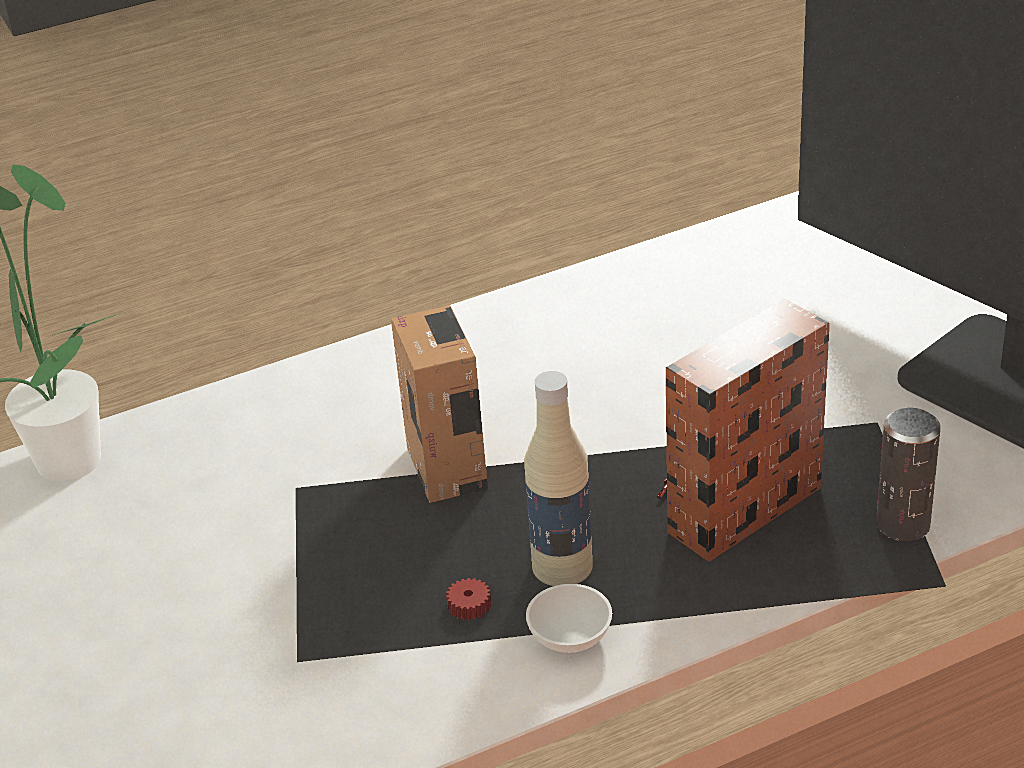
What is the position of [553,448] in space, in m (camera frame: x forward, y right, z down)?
(1.687, 0.038, 0.060)

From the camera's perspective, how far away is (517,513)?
73.59 inches

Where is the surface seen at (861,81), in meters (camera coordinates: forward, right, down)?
(1.936, 0.371, -0.321)

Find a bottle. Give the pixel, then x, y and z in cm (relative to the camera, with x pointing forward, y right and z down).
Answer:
[557,489], at (170.4, 4.3, 9.9)

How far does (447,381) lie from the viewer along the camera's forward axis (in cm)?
180.4

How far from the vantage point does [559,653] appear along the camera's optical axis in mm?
1710

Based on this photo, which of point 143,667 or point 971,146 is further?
point 971,146

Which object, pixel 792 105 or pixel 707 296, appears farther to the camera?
pixel 792 105

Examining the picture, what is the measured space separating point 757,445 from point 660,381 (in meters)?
0.289

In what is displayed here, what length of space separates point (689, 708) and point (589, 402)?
0.912m

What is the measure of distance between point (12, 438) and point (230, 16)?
5.685 feet

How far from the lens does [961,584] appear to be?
293.9 cm

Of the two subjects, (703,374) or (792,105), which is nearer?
(703,374)

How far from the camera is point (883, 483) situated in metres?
1.770

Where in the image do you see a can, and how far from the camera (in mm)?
(907,474), 1742 mm

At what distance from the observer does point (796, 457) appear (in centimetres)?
181.3

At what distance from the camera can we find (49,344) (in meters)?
3.630

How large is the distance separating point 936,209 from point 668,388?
1.394 feet

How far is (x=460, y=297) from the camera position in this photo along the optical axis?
3670mm
